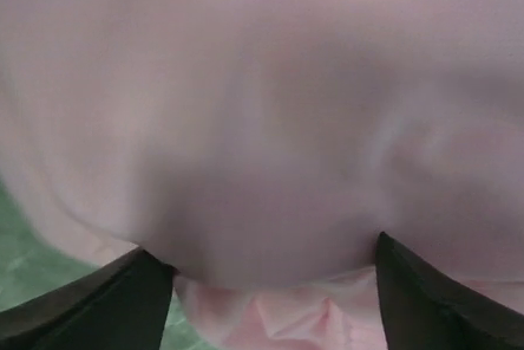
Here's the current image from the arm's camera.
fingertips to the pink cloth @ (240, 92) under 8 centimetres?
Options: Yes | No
Yes
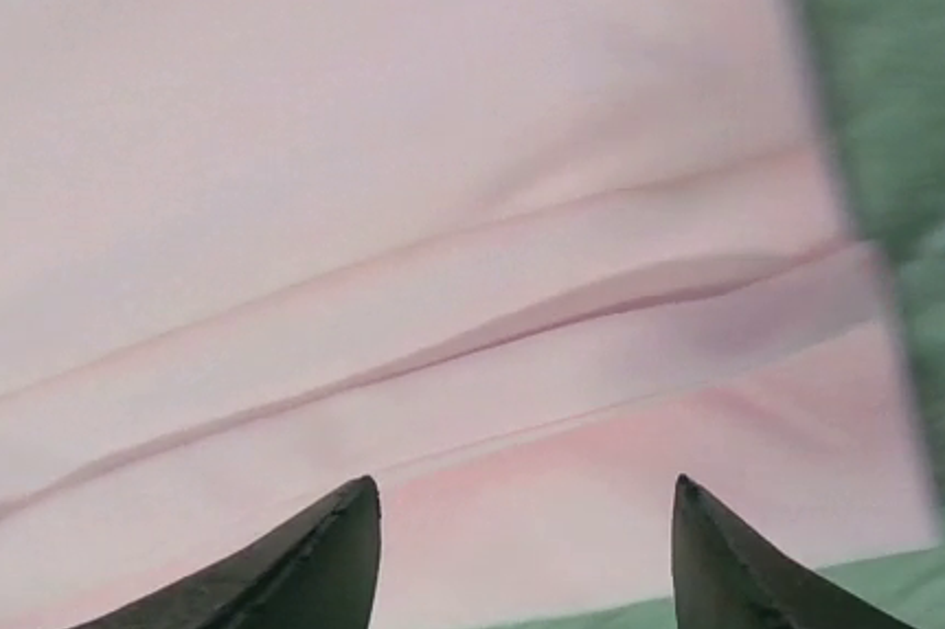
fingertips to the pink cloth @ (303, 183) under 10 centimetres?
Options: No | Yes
No
